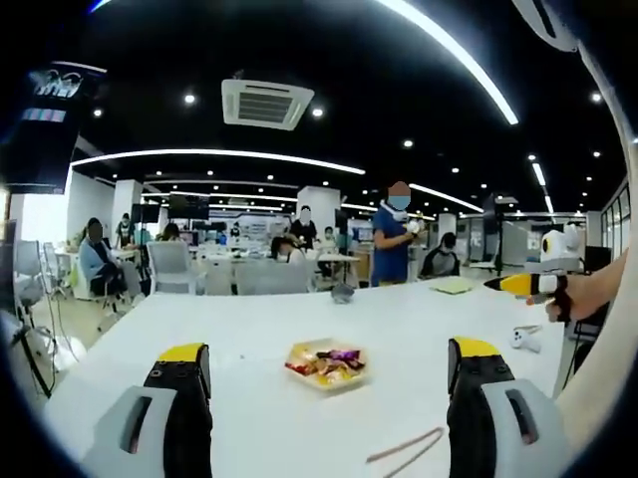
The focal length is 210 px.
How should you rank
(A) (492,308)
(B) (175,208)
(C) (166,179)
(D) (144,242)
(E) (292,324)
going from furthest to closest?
(C) (166,179), (D) (144,242), (B) (175,208), (A) (492,308), (E) (292,324)

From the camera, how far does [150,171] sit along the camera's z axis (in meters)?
3.713

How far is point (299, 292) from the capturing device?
4.332ft

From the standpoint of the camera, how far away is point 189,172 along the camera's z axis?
4376 millimetres

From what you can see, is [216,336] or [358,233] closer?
[216,336]

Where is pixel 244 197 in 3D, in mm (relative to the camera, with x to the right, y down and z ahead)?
(-2087, -1279, 5195)

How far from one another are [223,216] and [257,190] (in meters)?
1.129

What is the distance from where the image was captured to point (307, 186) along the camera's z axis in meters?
5.515

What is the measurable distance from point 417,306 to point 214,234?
5287 millimetres

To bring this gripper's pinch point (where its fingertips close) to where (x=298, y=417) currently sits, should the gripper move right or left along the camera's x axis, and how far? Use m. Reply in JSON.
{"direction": "left", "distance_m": 0.043}

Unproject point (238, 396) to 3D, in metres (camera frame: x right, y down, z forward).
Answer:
(-0.170, 0.300, 0.318)

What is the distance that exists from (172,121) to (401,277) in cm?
356.3

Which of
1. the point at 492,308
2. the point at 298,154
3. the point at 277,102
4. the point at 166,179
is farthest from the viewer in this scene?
the point at 166,179

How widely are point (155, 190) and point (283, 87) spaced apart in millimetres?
5416

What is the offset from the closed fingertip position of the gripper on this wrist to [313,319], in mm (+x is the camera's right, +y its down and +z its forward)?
(-39, 234, 668)

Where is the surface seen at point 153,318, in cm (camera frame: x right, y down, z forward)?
(-64.6, 27.1, 57.0)

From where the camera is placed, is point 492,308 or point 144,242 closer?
point 492,308

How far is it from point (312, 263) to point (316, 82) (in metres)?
2.157

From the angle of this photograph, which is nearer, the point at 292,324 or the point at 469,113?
the point at 292,324

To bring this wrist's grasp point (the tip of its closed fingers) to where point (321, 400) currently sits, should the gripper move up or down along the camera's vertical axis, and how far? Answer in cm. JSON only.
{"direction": "down", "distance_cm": 25.5}

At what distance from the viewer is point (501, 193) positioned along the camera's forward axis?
3.961m

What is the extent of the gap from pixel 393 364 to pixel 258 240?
5110 mm

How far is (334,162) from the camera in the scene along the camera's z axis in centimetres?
412.1

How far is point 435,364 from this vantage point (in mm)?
438

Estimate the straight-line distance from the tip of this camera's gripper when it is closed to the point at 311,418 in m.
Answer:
0.303

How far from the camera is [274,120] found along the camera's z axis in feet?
7.350

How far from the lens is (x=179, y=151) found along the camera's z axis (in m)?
3.003
